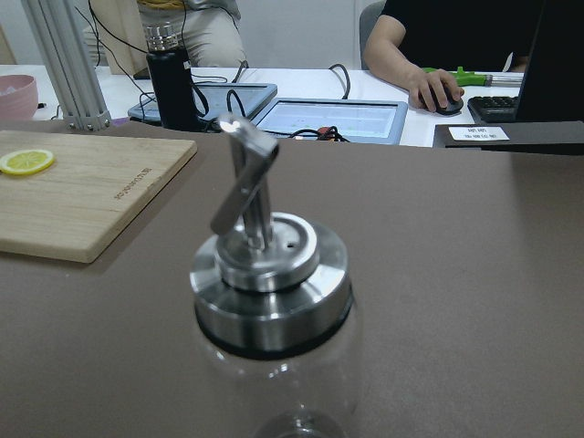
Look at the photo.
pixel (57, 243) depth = 15.7 inches.
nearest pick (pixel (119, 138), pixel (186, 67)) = Pixel (119, 138).
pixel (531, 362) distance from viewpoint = 11.1 inches.
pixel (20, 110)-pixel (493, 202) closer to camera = Pixel (493, 202).
